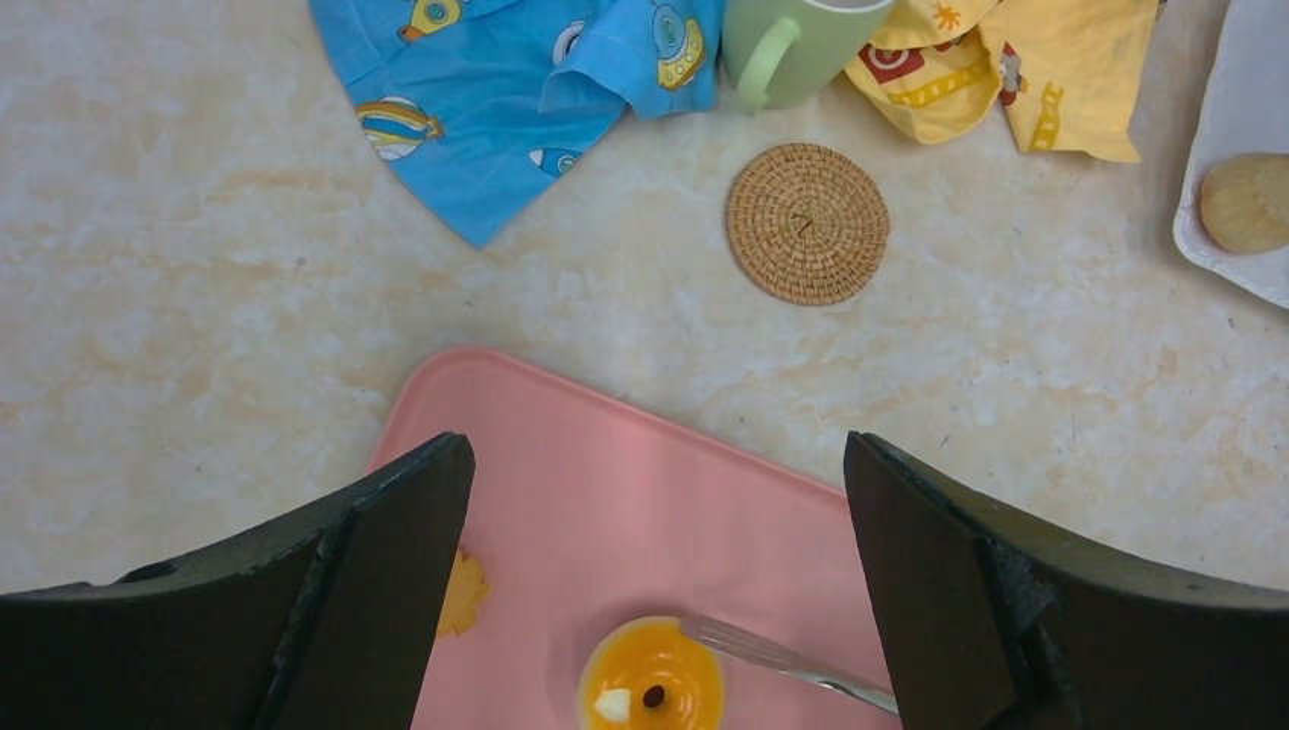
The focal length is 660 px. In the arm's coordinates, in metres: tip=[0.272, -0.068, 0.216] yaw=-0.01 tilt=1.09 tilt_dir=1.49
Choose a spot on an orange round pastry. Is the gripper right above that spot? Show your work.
Orange round pastry: pixel (651, 688)
Going straight down, the gripper lands at: (598, 484)
Gap right in the picture ≈ 0.024 m
Gap up in the picture ≈ -0.092 m
Picture right, in the arm's axes = (cos(yaw), sin(yaw)) = (cos(-0.01), sin(-0.01)) = (1.000, -0.010)
Picture up, in the arm's axes = (-sin(yaw), cos(yaw)) = (0.010, 1.000)
Move = gap right × picture right + gap up × picture up = 0.024 × (1.000, -0.010) + (-0.092) × (0.010, 1.000) = (0.023, -0.092) m
Goal = tip + move = (0.272, -0.068) + (0.023, -0.092) = (0.295, -0.160) m
Length of the move = √(0.023² + (-0.092)²) = 0.095 m
Lined up (within 0.02 m)? 0.095 ≥ 0.02, so no
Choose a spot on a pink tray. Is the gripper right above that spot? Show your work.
Pink tray: pixel (633, 523)
Going straight down, the gripper lands at: (598, 484)
Gap right in the picture ≈ 0.019 m
Gap up in the picture ≈ -0.020 m
Picture right, in the arm's axes = (cos(yaw), sin(yaw)) = (cos(-0.01), sin(-0.01)) = (1.000, -0.010)
Picture up, in the arm's axes = (-sin(yaw), cos(yaw)) = (0.010, 1.000)
Move = gap right × picture right + gap up × picture up = 0.019 × (1.000, -0.010) + (-0.020) × (0.010, 1.000) = (0.019, -0.020) m
Goal = tip + move = (0.272, -0.068) + (0.019, -0.020) = (0.291, -0.088) m
Length of the move = √(0.019² + (-0.020)²) = 0.028 m
Lined up (within 0.02 m)? 0.028 ≥ 0.02, so no
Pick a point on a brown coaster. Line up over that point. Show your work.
Brown coaster: pixel (807, 221)
Going straight down, the gripper lands at: (598, 484)
Gap right in the picture ≈ 0.117 m
Gap up in the picture ≈ 0.151 m
Picture right, in the arm's axes = (cos(yaw), sin(yaw)) = (cos(-0.01), sin(-0.01)) = (1.000, -0.010)
Picture up, in the arm's axes = (-sin(yaw), cos(yaw)) = (0.010, 1.000)
Move = gap right × picture right + gap up × picture up = 0.117 × (1.000, -0.010) + 0.151 × (0.010, 1.000) = (0.119, 0.150) m
Goal = tip + move = (0.272, -0.068) + (0.119, 0.150) = (0.391, 0.082) m
Length of the move = √(0.119² + 0.150²) = 0.191 m
Lined up to begin with (within 0.02 m)? 0.191 ≥ 0.02, so no
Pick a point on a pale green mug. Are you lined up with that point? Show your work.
Pale green mug: pixel (789, 38)
Going straight down, the gripper lands at: (598, 484)
Gap right in the picture ≈ 0.079 m
Gap up in the picture ≈ 0.203 m
Picture right, in the arm's axes = (cos(yaw), sin(yaw)) = (cos(-0.01), sin(-0.01)) = (1.000, -0.010)
Picture up, in the arm's axes = (-sin(yaw), cos(yaw)) = (0.010, 1.000)
Move = gap right × picture right + gap up × picture up = 0.079 × (1.000, -0.010) + 0.203 × (0.010, 1.000) = (0.081, 0.202) m
Goal = tip + move = (0.272, -0.068) + (0.081, 0.202) = (0.353, 0.134) m
Length of the move = √(0.081² + 0.202²) = 0.218 m
Lined up (within 0.02 m)? 0.218 ≥ 0.02, so no
